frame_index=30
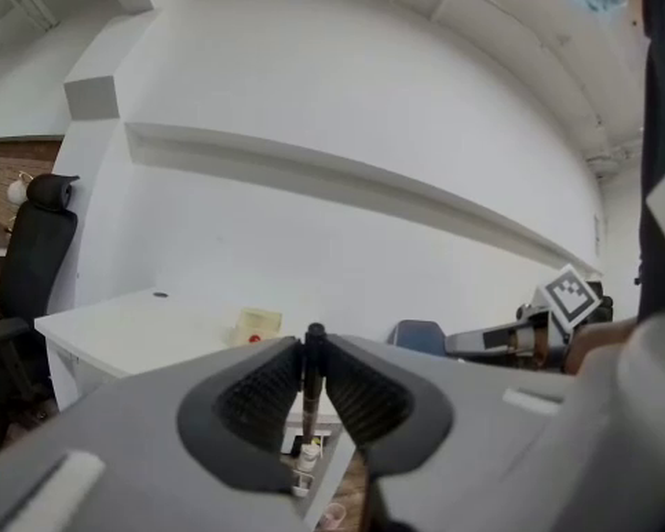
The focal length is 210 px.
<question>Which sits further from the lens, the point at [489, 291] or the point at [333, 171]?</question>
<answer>The point at [489, 291].</answer>
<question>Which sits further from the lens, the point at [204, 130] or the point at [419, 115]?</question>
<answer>The point at [419, 115].</answer>
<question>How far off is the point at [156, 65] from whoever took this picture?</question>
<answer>Around 507 millimeters.</answer>
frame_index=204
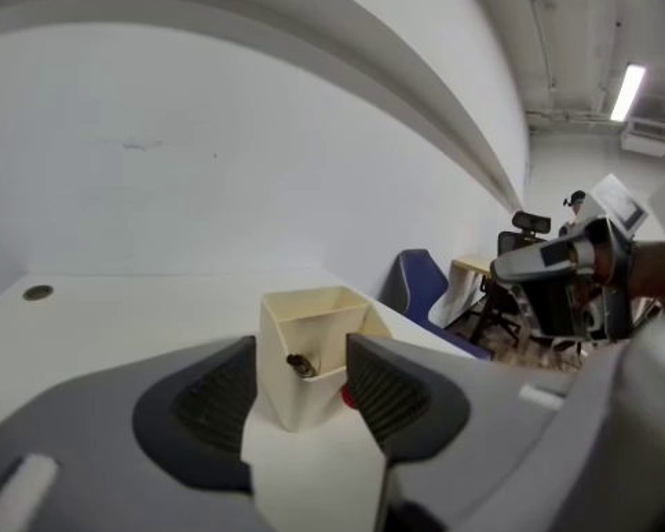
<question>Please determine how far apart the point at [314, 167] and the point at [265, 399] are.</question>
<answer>Around 525 millimeters.</answer>
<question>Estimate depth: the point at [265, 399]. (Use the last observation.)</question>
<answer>Around 198 millimeters.</answer>
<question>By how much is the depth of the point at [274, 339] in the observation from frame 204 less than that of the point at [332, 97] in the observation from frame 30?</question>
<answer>548 millimeters.</answer>
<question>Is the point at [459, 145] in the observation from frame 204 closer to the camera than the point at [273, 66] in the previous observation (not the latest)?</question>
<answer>No.</answer>
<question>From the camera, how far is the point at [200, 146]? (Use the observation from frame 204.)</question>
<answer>Around 337 millimeters.</answer>
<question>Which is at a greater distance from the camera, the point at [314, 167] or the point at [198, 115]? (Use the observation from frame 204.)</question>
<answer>The point at [314, 167].</answer>
